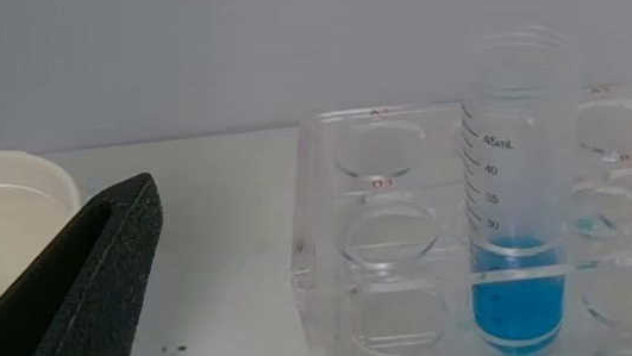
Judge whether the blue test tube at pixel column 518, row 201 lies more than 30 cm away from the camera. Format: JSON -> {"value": false}
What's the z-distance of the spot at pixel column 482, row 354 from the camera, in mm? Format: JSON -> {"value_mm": 268}
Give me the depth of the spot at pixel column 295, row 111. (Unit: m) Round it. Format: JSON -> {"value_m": 0.39}
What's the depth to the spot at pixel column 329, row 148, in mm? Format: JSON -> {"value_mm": 261}
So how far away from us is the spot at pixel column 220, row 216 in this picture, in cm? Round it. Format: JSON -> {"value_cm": 37}
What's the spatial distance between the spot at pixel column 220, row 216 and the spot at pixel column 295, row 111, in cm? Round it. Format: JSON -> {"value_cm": 6}
